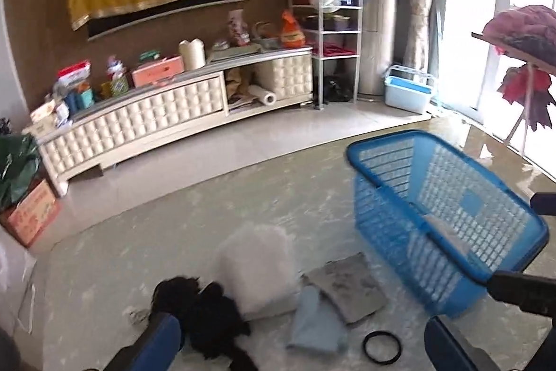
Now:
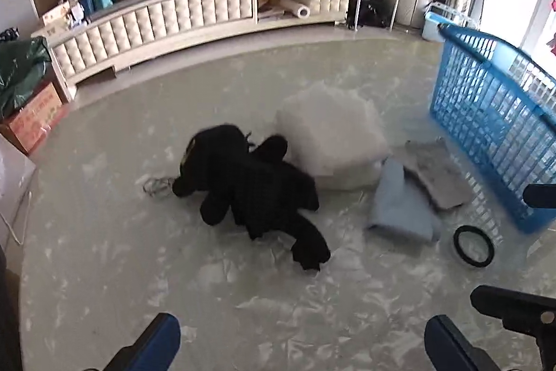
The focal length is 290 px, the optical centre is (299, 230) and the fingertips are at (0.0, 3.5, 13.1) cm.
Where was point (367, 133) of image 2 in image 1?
[283, 272]
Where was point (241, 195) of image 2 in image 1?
[192, 330]
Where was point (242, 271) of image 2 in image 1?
out of view
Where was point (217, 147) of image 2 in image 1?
[173, 297]
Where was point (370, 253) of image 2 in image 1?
[291, 364]
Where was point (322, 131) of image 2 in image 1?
[249, 273]
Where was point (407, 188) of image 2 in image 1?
[321, 309]
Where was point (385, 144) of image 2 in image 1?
[295, 282]
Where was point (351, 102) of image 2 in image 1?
[274, 240]
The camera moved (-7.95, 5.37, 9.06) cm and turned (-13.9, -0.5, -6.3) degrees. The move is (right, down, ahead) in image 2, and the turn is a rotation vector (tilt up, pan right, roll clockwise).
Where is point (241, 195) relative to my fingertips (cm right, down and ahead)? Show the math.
In image 1: (192, 330)
Lens distortion: too large to triangulate
Estimated depth ≈ 21.8 cm
Right of the camera = (x − centre x) × depth / focal length = (241 − 299) × 21.8 / 290 = -4.4 cm
Down from the camera = (y − centre y) × depth / focal length = (195 − 230) × 21.8 / 290 = -2.6 cm
Offset = (right, down, depth) − fingertips = (-4.4, -2.6, 21.8) − (0.0, 3.5, 13.1) = (-4.4, -6.1, 8.7) cm
Between the fingers? no
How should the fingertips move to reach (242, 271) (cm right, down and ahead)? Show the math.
In image 1: out of view, so can't triangulate
Estimated depth ≈ 22.9 cm
Right of the camera = (x − centre x) × depth / focal length = (242 − 299) × 22.9 / 290 = -4.5 cm
Down from the camera = (y − centre y) × depth / focal length = (271 − 230) × 22.9 / 290 = 3.2 cm
Offset = (right, down, depth) − fingertips = (-4.5, 3.2, 22.9) − (0.0, 3.5, 13.1) = (-4.5, -0.3, 9.8) cm
Between the fingers? no
